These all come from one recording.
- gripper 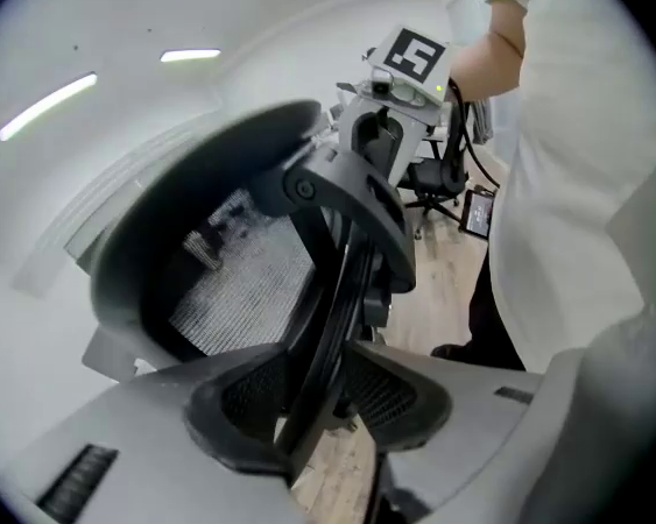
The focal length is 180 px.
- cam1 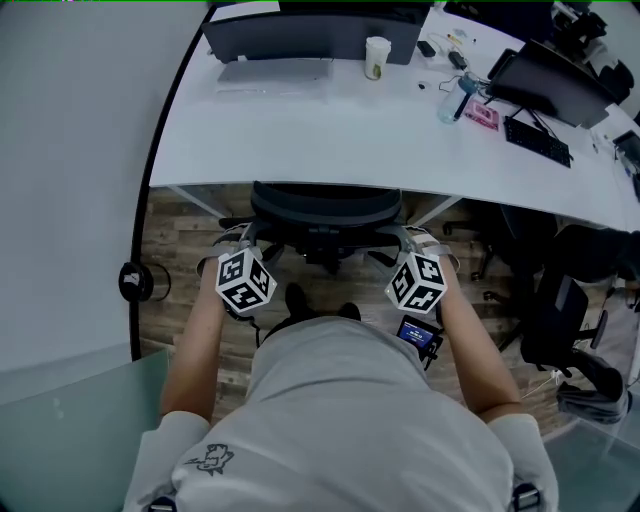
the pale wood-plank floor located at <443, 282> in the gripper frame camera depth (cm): 123
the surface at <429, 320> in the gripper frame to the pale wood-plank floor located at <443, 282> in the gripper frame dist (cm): 33
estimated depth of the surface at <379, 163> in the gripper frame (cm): 20
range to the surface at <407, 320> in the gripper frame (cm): 116
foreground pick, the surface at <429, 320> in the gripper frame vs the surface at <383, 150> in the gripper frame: surface at <383, 150> in the gripper frame
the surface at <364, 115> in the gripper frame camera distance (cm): 17
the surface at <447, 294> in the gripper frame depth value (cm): 117
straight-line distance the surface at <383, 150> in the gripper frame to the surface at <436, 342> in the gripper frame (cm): 123
